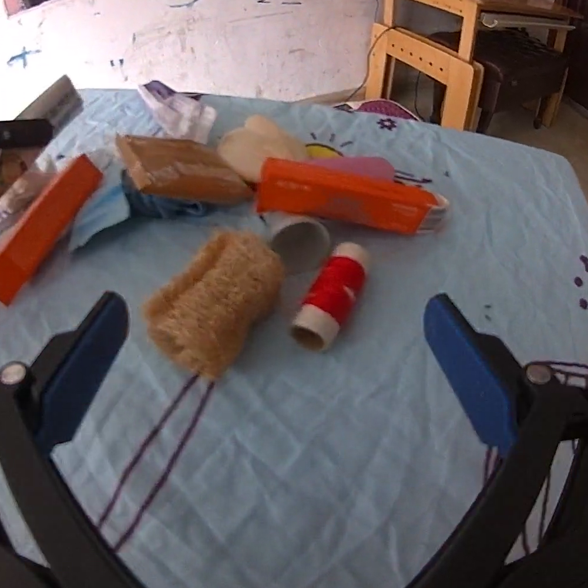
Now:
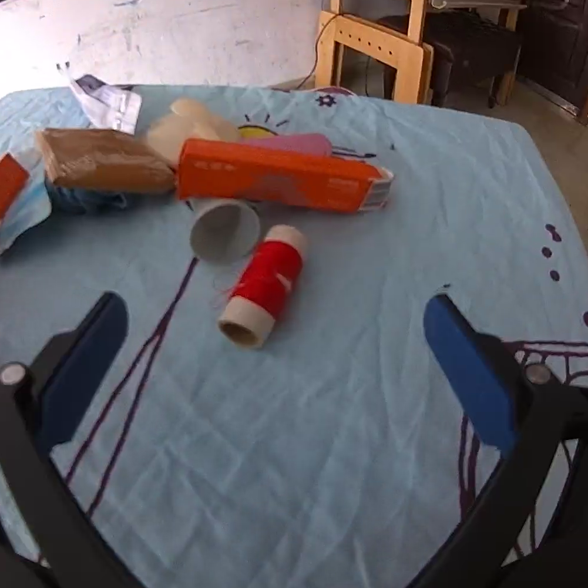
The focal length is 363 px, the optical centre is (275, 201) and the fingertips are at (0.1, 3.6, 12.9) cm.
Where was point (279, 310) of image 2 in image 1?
[344, 319]
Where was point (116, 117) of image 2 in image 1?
[187, 126]
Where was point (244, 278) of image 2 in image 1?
[314, 288]
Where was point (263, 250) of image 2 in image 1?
[332, 264]
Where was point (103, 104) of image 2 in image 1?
[175, 112]
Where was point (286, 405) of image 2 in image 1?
[343, 403]
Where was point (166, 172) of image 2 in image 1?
[241, 185]
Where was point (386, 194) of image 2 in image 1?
[440, 220]
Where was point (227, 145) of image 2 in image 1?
[302, 166]
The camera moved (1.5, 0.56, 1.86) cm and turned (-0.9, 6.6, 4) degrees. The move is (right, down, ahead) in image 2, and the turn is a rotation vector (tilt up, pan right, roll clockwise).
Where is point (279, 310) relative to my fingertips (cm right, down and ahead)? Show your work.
Match in image 1: (344, 319)
Lens distortion: too large to triangulate
Depth ≈ 14.1 cm
Right of the camera ≈ 0.2 cm
Down from the camera ≈ 4.4 cm
Offset = (right, down, depth) - fingertips = (0.2, 4.4, 14.1) - (0.1, 3.6, 12.9) = (0.1, 0.8, 1.2) cm
Between the fingers? maybe
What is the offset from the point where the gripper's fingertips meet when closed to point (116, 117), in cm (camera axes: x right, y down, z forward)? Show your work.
Match in image 1: (187, 126)
Lens distortion: too large to triangulate
Depth ≈ 24.1 cm
Right of the camera ≈ -11.6 cm
Down from the camera ≈ -6.1 cm
Offset = (right, down, depth) - fingertips = (-11.6, -6.1, 24.1) - (0.1, 3.6, 12.9) = (-11.7, -9.7, 11.2) cm
Between the fingers? no
